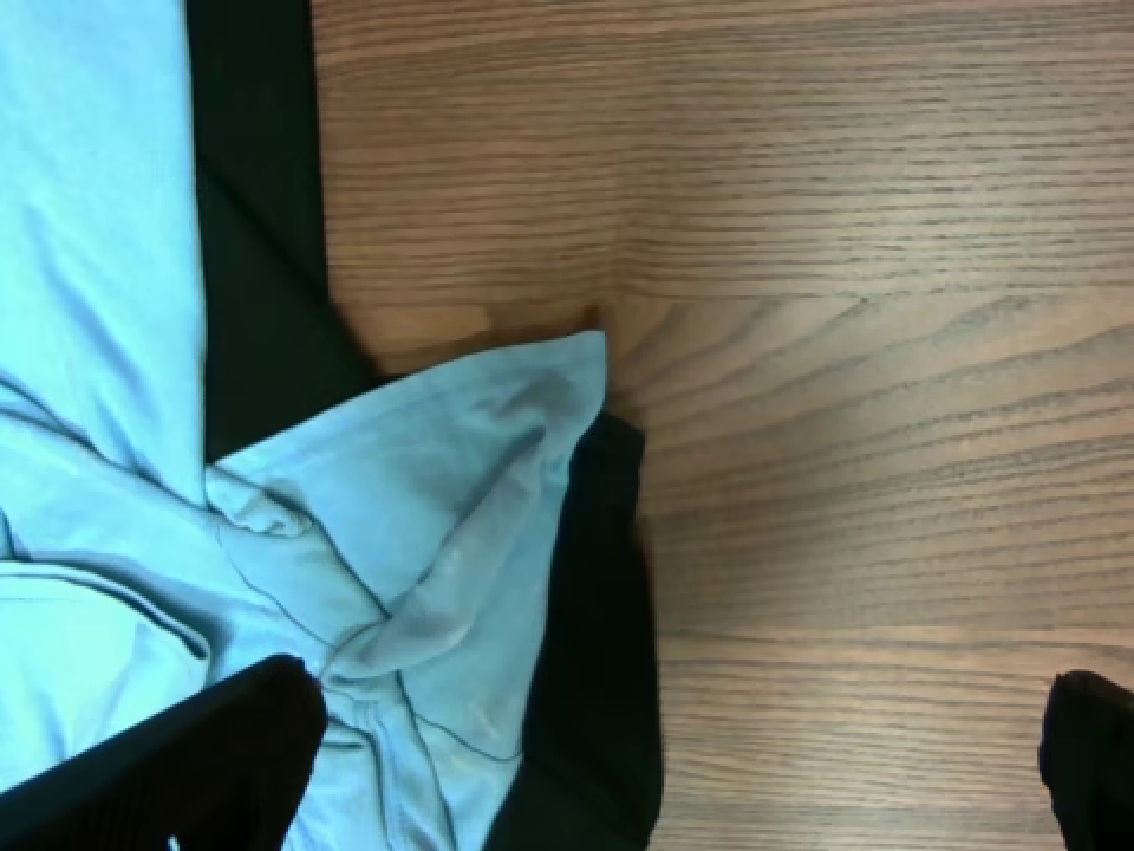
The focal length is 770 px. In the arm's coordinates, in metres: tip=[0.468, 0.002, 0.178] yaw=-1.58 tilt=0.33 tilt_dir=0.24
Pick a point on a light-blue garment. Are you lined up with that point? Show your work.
Light-blue garment: pixel (138, 568)
Spot straight below the gripper: (723, 453)
Error right in the picture ~ -0.215 m
Error up in the picture ~ -0.046 m
Picture right, in the arm's axes = (cos(yaw), sin(yaw)) = (cos(-1.58), sin(-1.58)) = (-0.009, -1.000)
Picture up, in the arm's axes = (-sin(yaw), cos(yaw)) = (1.000, -0.009)
Move = error right * picture right + error up * picture up = -0.215 * (-0.009, -1.000) + (-0.046) * (1.000, -0.009) = (-0.044, 0.215) m
New position = tip + move = (0.468, 0.002) + (-0.044, 0.215) = (0.424, 0.217) m
Distance to move = sqrt((-0.044)**2 + 0.215**2) = 0.219 m
Lined up (within 0.02 m)? 0.219 >= 0.02, so no
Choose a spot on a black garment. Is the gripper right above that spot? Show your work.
Black garment: pixel (289, 367)
Spot straight below the gripper: (723, 453)
Error right in the picture ~ -0.152 m
Error up in the picture ~ 0.029 m
Picture right, in the arm's axes = (cos(yaw), sin(yaw)) = (cos(-1.58), sin(-1.58)) = (-0.009, -1.000)
Picture up, in the arm's axes = (-sin(yaw), cos(yaw)) = (1.000, -0.009)
Move = error right * picture right + error up * picture up = -0.152 * (-0.009, -1.000) + 0.029 * (1.000, -0.009) = (0.030, 0.152) m
New position = tip + move = (0.468, 0.002) + (0.030, 0.152) = (0.498, 0.154) m
Distance to move = sqrt(0.030**2 + 0.152**2) = 0.155 m
Lined up (within 0.02 m)? 0.155 >= 0.02, so no
